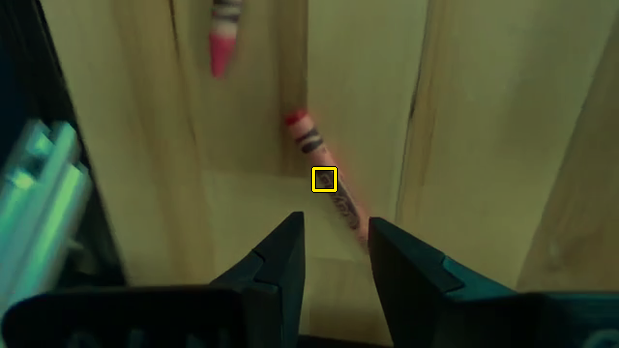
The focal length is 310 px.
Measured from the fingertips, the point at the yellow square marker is 2.1 cm away.
